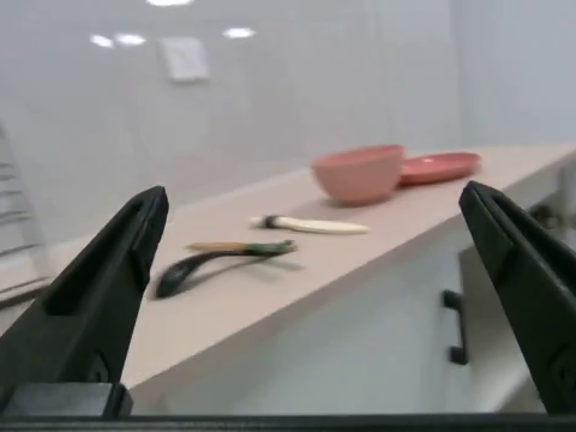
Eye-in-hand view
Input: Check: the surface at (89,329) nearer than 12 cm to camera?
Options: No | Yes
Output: Yes
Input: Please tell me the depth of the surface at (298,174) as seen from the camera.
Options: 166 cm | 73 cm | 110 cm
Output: 110 cm
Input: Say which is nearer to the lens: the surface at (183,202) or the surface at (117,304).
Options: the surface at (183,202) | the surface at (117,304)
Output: the surface at (117,304)
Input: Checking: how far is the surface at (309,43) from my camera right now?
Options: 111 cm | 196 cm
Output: 111 cm
